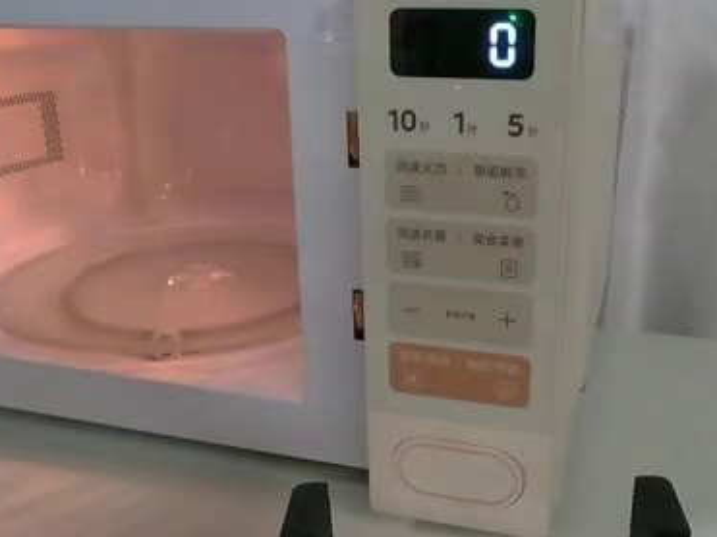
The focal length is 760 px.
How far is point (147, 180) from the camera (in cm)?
65.9
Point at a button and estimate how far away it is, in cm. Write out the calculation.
Pixel: (460, 470)
Endpoints: (395, 464), (522, 480)
Size in the image = sqrt((522 - 395)**2 + (480 - 464)**2) = 128 px
Real size ~ 5.6 cm
Depth = focal length * real size / size in the image = 760 * 5.6 / 128 = 33.2 cm
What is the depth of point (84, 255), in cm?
56.5
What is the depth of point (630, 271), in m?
0.649
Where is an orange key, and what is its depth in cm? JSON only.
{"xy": [457, 377], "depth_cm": 31.5}
